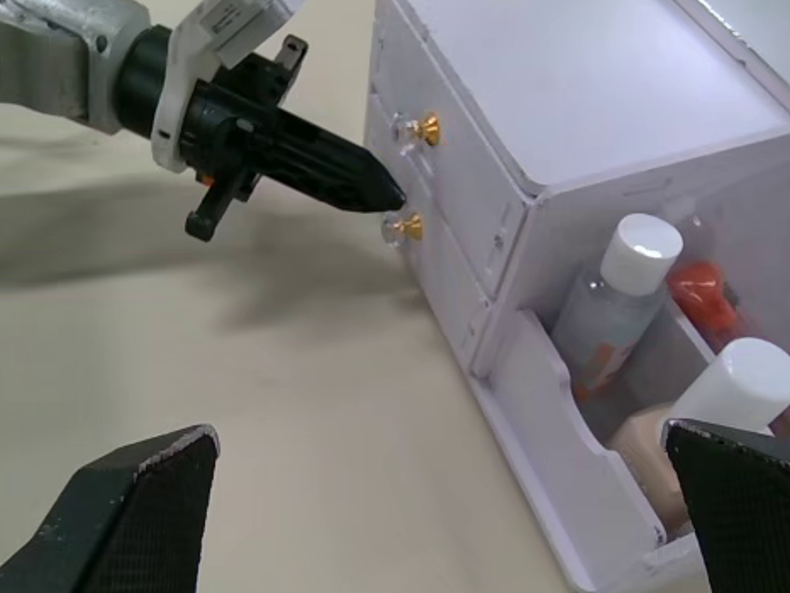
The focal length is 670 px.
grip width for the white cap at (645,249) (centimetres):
2.1
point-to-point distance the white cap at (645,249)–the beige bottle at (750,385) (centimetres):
6.0
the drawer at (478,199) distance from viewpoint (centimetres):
27.0
